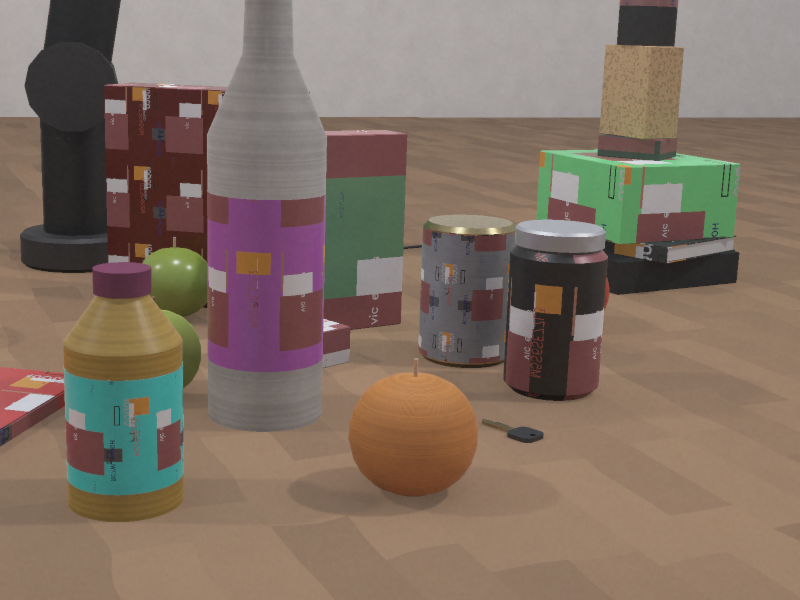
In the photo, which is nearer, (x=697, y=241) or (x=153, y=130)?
(x=153, y=130)

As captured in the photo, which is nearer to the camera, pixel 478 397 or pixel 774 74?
pixel 478 397

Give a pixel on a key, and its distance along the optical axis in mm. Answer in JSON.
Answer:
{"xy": [516, 432], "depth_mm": 765}

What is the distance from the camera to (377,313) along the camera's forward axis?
3.381 feet

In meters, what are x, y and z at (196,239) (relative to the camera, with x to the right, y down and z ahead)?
(-0.184, -0.055, 1.068)

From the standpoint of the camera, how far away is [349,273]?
39.64 inches

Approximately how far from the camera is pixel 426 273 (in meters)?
0.92

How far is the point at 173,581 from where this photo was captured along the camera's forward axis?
55.2 centimetres

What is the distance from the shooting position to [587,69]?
3.69 m

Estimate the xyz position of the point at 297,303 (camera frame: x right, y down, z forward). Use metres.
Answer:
(-0.065, 0.002, 0.747)

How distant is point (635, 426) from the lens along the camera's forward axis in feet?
2.60

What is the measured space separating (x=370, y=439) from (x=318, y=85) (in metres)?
2.80

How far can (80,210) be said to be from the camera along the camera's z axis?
1.22 m

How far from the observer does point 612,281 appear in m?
1.20

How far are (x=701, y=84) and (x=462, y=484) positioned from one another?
3.44m

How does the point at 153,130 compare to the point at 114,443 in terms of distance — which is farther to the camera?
the point at 153,130

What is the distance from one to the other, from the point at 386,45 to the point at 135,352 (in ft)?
9.53

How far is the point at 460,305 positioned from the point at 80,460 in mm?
368
